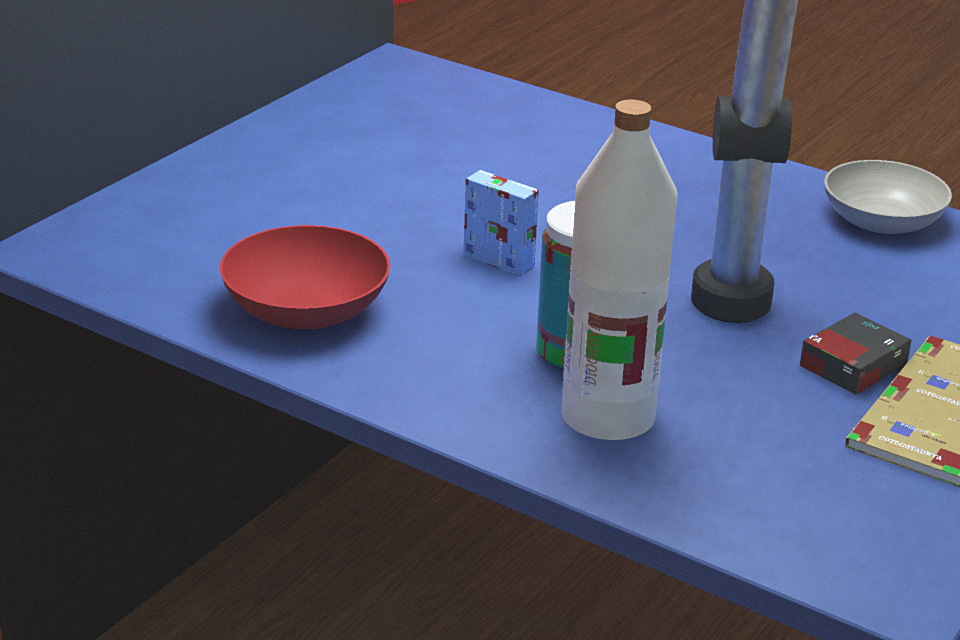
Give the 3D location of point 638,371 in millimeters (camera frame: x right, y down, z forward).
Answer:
(142, 46, 1613)

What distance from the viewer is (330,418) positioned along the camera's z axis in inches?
66.30

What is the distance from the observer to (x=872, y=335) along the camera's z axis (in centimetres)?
176.0

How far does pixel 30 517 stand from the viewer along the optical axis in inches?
83.20

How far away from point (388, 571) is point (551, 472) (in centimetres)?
87.7

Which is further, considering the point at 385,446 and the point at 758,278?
the point at 758,278

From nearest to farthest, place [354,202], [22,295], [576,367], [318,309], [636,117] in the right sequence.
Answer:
[636,117] < [576,367] < [318,309] < [22,295] < [354,202]

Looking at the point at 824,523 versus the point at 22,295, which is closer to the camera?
the point at 824,523

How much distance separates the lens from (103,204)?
2009mm

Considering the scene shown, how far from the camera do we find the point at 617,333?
1.587 meters

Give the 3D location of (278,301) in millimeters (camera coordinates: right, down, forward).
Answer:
(-204, -19, 1832)

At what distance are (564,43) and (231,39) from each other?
77.72 inches

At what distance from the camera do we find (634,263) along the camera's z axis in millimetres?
1552

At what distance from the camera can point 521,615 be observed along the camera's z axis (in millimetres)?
2363

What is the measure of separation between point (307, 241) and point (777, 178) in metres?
0.587

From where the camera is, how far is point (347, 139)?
7.126 feet

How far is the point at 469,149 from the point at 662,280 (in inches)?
24.70
